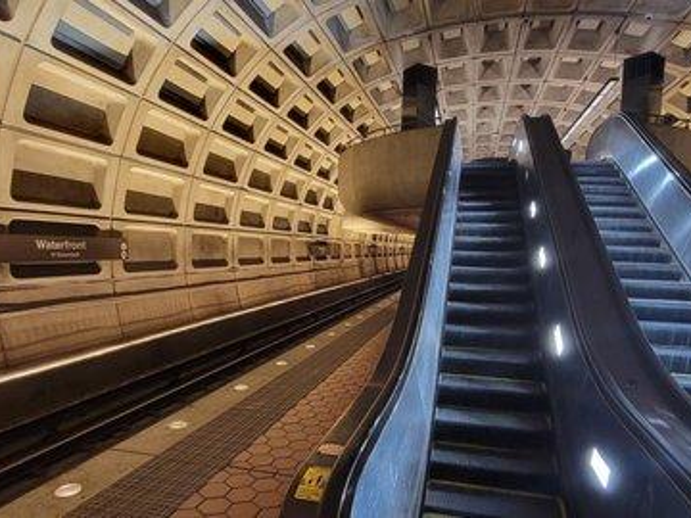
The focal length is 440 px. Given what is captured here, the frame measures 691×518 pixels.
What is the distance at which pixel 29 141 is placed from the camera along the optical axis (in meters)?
4.93

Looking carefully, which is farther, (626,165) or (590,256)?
(626,165)

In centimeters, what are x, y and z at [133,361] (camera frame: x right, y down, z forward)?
(-262, 128, 561)

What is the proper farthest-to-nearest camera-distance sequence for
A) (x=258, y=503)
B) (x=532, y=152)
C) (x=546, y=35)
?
(x=546, y=35) → (x=532, y=152) → (x=258, y=503)

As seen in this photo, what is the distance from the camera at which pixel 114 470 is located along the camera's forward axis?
3.83m

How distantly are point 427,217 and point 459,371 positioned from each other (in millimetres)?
1641

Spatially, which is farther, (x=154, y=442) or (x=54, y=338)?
(x=54, y=338)

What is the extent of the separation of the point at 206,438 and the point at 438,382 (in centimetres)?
232

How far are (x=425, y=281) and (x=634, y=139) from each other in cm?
586

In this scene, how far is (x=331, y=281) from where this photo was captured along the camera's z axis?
13886 mm

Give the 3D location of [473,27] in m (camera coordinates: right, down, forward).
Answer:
(2.74, -4.93, 9.18)

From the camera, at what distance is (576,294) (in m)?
3.27

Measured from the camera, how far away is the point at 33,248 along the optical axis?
4784 mm

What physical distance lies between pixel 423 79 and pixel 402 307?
27.9ft

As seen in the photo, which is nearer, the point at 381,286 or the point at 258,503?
the point at 258,503

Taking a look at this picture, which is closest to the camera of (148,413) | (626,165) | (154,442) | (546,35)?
(154,442)

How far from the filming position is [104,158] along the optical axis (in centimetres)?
593

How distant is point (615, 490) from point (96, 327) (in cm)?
580

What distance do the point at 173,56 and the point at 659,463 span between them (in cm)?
688

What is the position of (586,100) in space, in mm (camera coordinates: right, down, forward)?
(7422, -4867, 13017)

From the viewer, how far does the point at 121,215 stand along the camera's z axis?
6.28m

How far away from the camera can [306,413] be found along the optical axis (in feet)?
15.8

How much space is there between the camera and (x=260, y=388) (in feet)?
18.6
